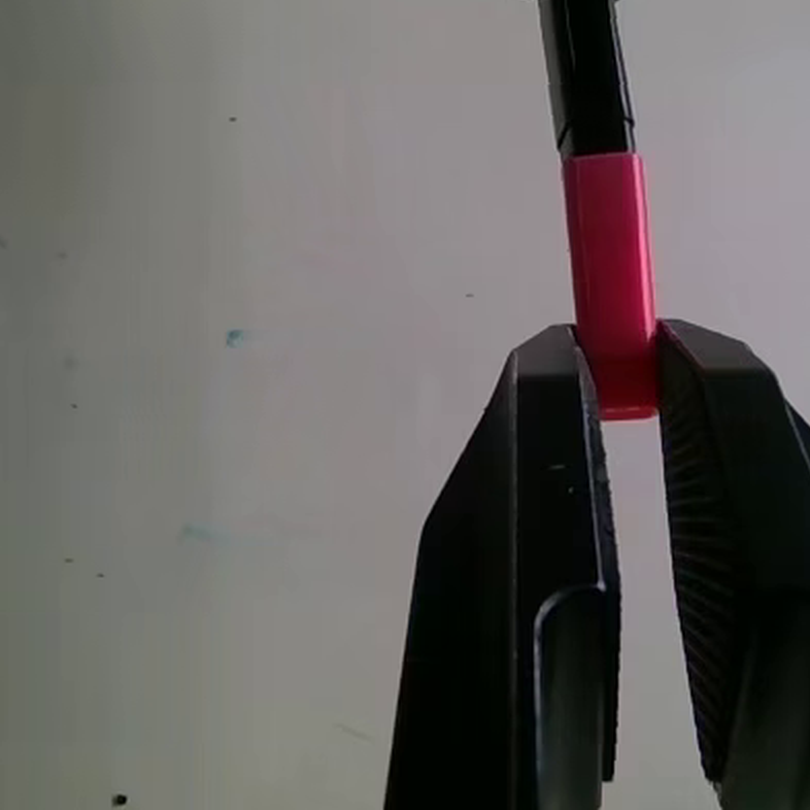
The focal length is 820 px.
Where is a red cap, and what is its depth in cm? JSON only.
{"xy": [609, 277], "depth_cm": 9.9}
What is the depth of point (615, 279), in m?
0.099
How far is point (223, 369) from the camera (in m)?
0.193
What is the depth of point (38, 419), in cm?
17.8
